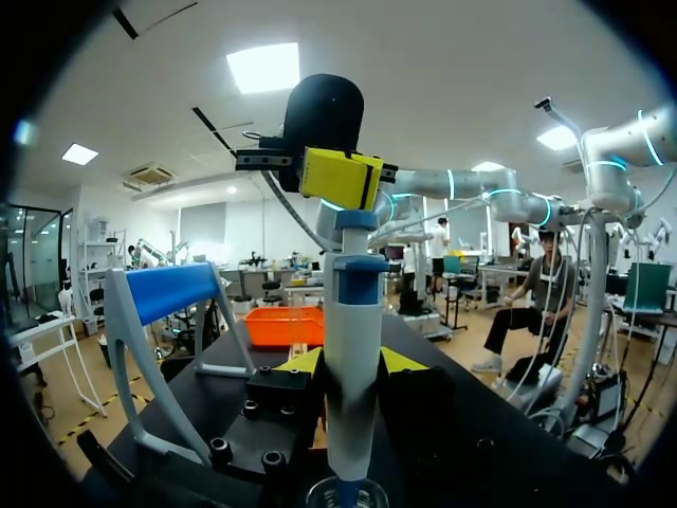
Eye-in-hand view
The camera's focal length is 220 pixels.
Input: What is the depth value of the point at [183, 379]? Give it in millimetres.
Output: 371 mm.
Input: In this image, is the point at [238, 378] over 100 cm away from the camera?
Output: No.
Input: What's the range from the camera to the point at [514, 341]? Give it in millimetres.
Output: 2086 mm.
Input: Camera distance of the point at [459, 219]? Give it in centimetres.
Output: 572.9 cm.
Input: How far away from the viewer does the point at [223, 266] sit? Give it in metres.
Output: 4.989 m.
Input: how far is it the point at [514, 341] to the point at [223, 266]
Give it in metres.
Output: 5.980 m.
